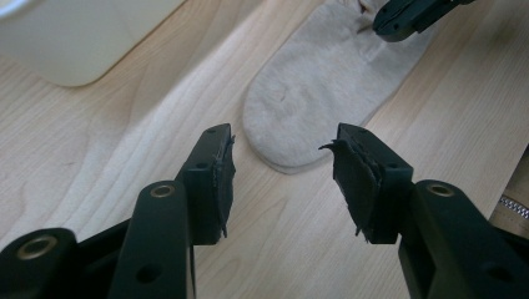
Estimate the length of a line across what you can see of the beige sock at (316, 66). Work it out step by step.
Actual size ~ 8.4 cm
Edges: (287, 40), (370, 115)
Apparent size = sqrt((370 - 287)**2 + (115 - 40)**2) = 112 px
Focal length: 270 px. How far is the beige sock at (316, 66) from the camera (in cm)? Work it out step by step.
Depth = focal length * actual size / apparent size = 270 * 8.4 / 112 = 20.2 cm
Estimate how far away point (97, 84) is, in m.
0.184
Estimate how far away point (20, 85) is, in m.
0.178
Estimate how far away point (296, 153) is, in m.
0.188
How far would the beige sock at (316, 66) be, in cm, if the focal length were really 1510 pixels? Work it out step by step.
Depth = focal length * actual size / apparent size = 1510 * 8.4 / 112 = 113.2 cm
